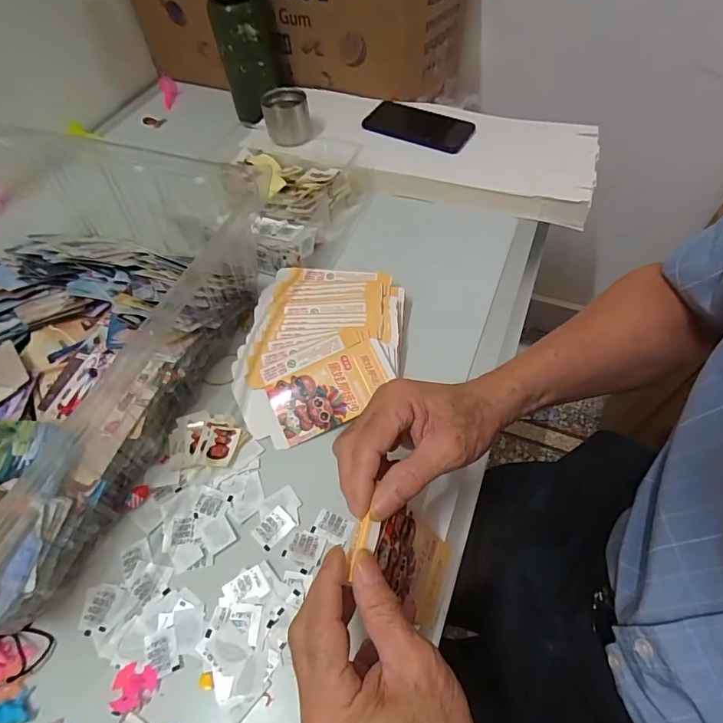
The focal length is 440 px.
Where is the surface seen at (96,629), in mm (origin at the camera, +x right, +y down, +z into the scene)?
(-202, 208, 343)

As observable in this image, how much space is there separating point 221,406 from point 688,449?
1.291ft

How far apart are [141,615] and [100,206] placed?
471mm

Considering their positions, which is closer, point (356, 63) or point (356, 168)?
point (356, 168)

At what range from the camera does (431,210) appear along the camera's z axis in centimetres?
64.4

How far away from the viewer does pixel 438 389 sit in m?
0.31

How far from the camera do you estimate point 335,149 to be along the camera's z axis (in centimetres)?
64.5

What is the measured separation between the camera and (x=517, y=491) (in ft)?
1.59

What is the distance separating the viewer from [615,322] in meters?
0.35

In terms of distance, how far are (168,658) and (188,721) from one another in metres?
0.04

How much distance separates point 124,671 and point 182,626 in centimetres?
4.5

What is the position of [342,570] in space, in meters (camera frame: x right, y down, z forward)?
(-0.010, 0.122, 0.250)

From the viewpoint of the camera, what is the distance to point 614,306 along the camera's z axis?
0.35 meters

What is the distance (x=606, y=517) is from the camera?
0.42 metres

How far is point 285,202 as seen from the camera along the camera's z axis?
61.4cm

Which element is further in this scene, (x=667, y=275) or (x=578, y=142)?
(x=578, y=142)

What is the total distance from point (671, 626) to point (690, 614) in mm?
13

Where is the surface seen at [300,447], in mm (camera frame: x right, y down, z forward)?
(-56, 83, 418)

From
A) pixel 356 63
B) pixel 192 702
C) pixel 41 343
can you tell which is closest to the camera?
pixel 192 702

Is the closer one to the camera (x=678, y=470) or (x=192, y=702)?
(x=678, y=470)

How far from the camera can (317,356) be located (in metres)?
0.44

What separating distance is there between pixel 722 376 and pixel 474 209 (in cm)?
45.3

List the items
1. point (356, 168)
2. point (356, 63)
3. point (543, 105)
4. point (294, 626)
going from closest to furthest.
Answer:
point (294, 626)
point (356, 168)
point (356, 63)
point (543, 105)
